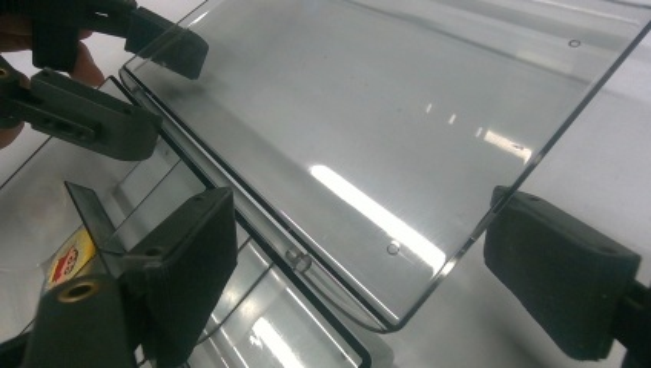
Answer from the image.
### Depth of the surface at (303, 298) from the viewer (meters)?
0.132 meters

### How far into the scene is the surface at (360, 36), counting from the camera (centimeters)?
18.2 centimeters

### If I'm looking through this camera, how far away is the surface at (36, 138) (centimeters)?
26.3 centimeters

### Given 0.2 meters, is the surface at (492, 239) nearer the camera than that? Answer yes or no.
yes

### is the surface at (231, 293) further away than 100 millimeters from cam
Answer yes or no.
yes

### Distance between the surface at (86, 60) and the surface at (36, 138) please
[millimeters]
143 millimeters

